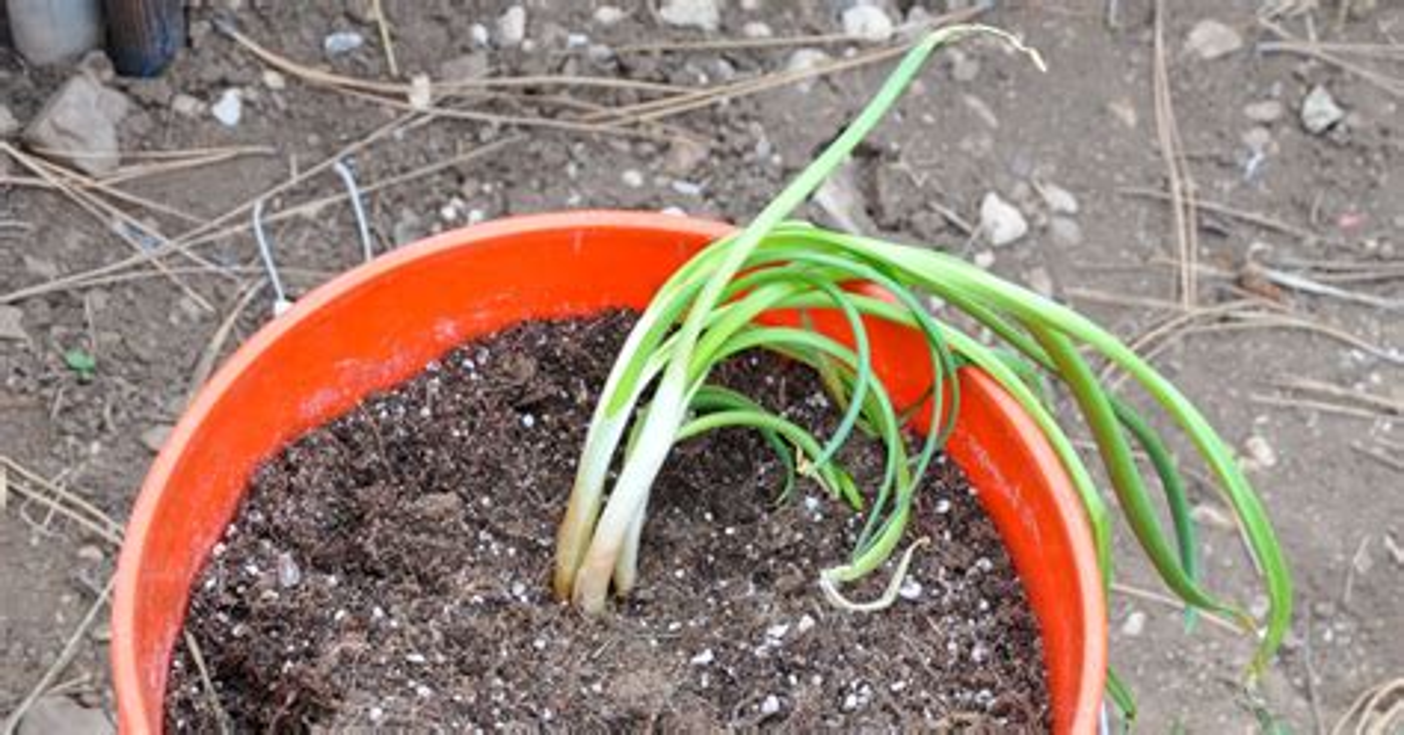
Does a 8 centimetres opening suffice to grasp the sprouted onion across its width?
Nope.
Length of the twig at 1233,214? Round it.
9 centimetres.
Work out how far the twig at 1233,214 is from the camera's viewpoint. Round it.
123 centimetres.
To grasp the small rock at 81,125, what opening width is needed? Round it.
4 centimetres.
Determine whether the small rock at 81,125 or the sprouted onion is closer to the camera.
The sprouted onion.
